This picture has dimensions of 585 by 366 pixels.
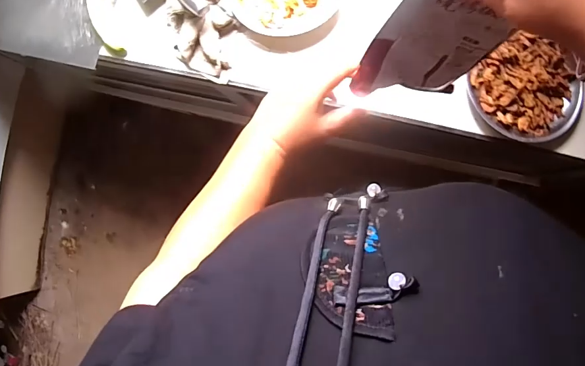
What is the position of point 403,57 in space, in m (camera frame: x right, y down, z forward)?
(0.105, -0.119, 0.364)

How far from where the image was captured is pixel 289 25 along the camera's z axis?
602 millimetres

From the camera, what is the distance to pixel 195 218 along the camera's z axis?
37.7cm

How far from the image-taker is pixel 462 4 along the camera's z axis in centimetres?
29.0

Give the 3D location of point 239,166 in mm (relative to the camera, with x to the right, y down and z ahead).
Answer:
(-53, -16, 401)

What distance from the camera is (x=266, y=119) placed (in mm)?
436

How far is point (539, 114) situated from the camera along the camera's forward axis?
0.536 metres

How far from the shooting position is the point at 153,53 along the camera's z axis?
25.85 inches

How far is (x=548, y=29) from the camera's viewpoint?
0.716ft

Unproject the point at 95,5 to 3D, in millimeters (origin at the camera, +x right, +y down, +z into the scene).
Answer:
(-405, -333, 685)

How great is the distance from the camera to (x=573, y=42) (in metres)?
0.212

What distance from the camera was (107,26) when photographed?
68.0 centimetres
